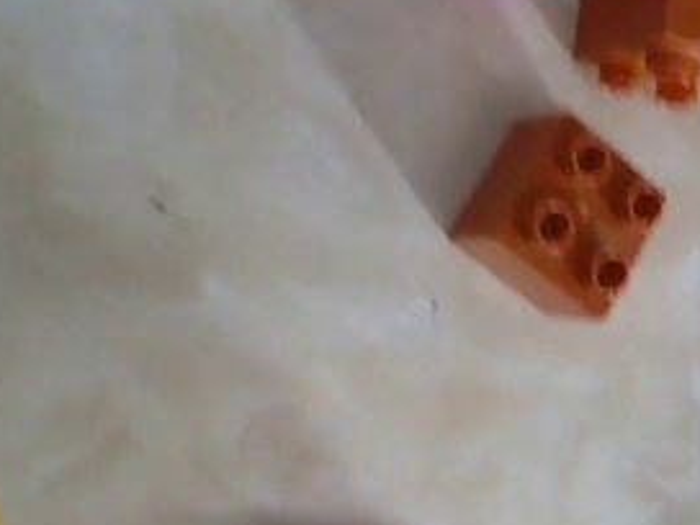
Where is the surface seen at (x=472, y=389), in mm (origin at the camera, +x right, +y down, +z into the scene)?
(26, 26, 213)

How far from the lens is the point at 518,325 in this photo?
8.58 inches

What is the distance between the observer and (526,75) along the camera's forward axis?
0.218 m

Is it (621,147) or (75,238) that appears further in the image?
(621,147)

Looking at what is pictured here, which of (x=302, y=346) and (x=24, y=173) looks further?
(x=302, y=346)

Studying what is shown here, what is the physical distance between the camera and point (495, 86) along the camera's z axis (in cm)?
21.5

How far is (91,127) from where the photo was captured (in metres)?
0.183

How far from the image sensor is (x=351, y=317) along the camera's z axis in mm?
203

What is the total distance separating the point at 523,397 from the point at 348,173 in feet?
0.202

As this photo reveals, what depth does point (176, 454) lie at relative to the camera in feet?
0.625

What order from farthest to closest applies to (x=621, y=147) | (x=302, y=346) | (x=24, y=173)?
(x=621, y=147) → (x=302, y=346) → (x=24, y=173)

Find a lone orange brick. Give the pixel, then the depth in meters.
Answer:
(559, 214), 0.195 meters

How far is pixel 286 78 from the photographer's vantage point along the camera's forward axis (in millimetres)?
197

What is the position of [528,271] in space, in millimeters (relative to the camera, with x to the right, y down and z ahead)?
(36, 2, 201)

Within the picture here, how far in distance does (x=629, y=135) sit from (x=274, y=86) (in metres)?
0.086

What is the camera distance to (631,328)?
22.9 cm

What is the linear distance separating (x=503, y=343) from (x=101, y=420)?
83 mm

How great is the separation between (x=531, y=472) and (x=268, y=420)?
6.0cm
